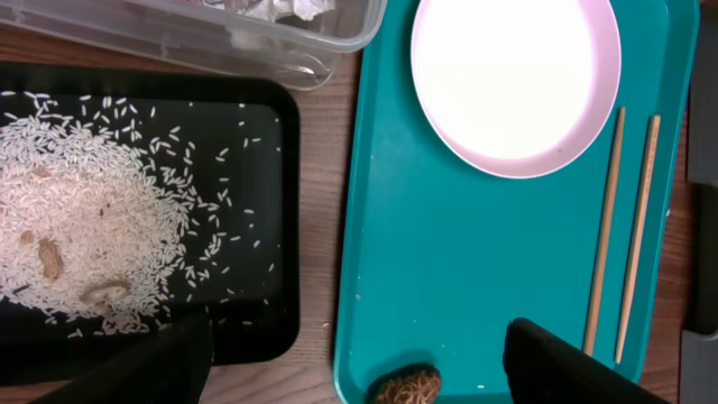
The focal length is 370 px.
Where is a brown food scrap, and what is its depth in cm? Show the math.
Location: (48, 251)
Edge pixels: (45, 237), (55, 279)
Size in the image = √((55 - 45)² + (279 - 237)²) = 43 px
True size ≈ 2.8 cm
Depth = focal length × true size / size in the image = 370 × 2.8 / 43 = 24.1 cm
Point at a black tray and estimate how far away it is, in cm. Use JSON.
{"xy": [43, 357], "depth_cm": 24.1}
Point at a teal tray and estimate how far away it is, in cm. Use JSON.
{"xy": [469, 242], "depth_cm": 31.2}
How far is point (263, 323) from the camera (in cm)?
27.6
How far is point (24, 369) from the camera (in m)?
0.232
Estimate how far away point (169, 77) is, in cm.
22.1
